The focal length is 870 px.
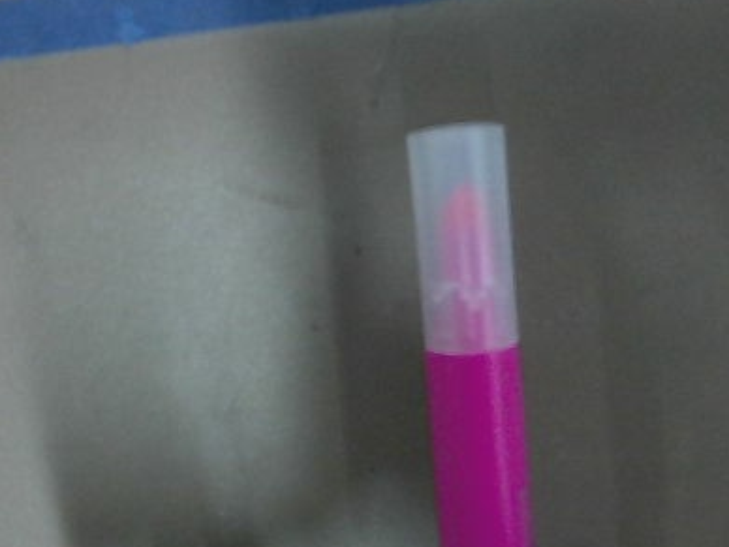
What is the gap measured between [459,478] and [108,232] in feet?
0.237

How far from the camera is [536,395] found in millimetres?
151

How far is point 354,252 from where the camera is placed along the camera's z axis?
0.150 m

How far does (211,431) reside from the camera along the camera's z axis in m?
0.152

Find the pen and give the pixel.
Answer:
(487, 493)

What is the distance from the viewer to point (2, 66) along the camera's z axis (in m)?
0.148

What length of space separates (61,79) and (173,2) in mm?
23

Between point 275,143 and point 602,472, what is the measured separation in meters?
0.081

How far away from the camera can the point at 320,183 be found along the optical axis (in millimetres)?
149

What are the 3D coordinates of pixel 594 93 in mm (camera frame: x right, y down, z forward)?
(39, -30, 147)

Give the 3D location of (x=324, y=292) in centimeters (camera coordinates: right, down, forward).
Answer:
(-0.7, 0.3, 15.0)

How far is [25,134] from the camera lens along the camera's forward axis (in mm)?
149

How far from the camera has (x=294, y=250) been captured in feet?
0.491

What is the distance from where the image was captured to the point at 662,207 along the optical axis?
0.149 meters
